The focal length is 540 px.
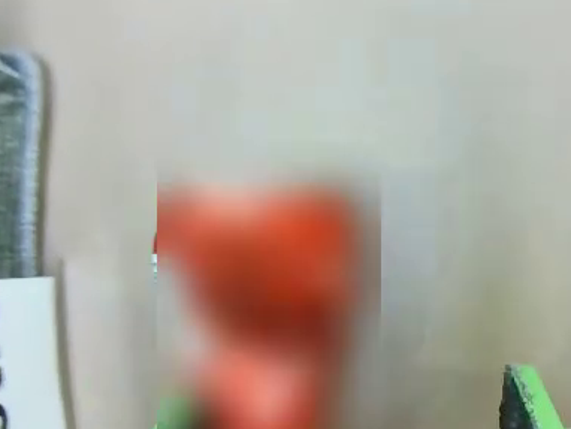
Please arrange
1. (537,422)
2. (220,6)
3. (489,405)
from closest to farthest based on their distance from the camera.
(537,422)
(489,405)
(220,6)

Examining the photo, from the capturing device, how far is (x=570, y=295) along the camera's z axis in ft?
0.51

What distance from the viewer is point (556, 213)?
0.513 feet

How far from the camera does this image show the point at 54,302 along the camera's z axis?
0.19 meters

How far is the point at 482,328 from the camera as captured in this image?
0.16 m

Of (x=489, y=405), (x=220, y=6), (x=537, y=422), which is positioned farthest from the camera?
(x=220, y=6)

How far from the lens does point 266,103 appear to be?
179 millimetres

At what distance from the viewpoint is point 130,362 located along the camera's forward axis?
18.8 cm

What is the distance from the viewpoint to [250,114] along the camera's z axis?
0.18 m

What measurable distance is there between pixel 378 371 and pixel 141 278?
0.09m

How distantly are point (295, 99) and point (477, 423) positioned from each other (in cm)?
12.3

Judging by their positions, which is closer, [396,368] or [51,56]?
[396,368]

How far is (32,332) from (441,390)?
0.14 meters

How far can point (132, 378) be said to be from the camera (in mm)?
188

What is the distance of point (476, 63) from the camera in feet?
0.54

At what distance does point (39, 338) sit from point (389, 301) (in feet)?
0.42

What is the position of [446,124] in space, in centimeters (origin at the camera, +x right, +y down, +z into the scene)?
(5.1, -2.9, 16.5)

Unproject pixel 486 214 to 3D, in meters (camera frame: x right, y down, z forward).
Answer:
(0.063, 0.000, 0.162)

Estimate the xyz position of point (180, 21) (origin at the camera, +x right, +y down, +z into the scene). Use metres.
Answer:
(-0.039, -0.070, 0.187)

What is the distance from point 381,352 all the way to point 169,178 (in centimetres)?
9.3

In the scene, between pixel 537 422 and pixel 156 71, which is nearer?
pixel 537 422

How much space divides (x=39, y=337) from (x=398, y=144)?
0.474 ft

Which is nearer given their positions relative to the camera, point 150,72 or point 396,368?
point 396,368
